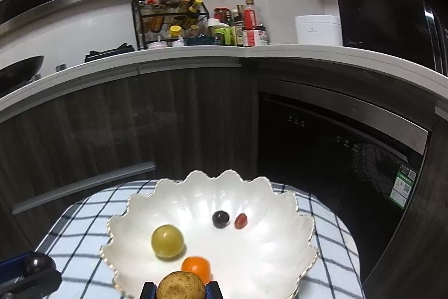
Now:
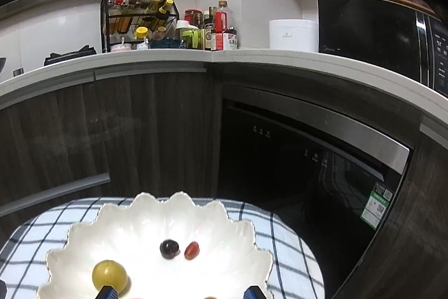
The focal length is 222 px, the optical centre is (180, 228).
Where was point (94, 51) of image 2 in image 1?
[132, 49]
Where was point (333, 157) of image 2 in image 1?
[363, 144]
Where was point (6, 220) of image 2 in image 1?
[51, 205]
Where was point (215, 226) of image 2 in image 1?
[261, 199]
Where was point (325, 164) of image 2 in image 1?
[355, 150]
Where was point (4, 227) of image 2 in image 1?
[48, 213]
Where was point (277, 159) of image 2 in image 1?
[312, 147]
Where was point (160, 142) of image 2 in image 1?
[202, 132]
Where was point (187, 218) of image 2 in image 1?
[236, 191]
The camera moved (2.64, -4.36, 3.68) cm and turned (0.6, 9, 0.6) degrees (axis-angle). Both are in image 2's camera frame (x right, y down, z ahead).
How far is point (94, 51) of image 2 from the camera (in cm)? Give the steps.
Same point in image 1: (132, 49)
Lens distortion: too large to triangulate
Estimated depth ≈ 57.1 cm
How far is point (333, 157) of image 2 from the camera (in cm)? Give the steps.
Same point in image 1: (363, 144)
Lens distortion: too large to triangulate
Estimated depth ≈ 36.7 cm
